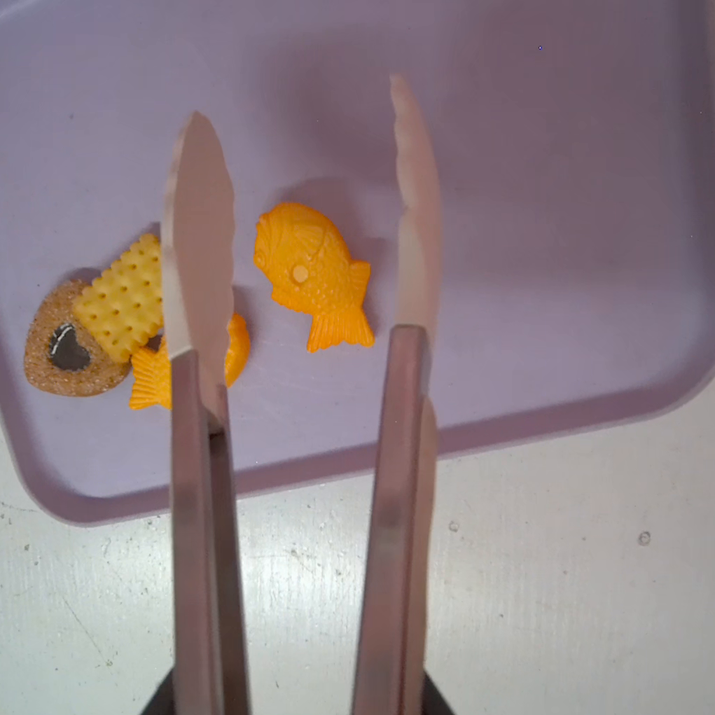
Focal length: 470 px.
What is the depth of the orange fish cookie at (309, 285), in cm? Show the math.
Physical span ≈ 3.4 cm
Endpoints: (282, 305), (349, 257)
Span in the image = √((349 − 282)² + (305 − 257)²) = 82 px
Distance = focal length × physical span / span in the image = 470 × 3.4 / 82 = 19.5 cm
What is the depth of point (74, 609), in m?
0.262
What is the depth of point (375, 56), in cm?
18.9
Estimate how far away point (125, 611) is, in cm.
25.7
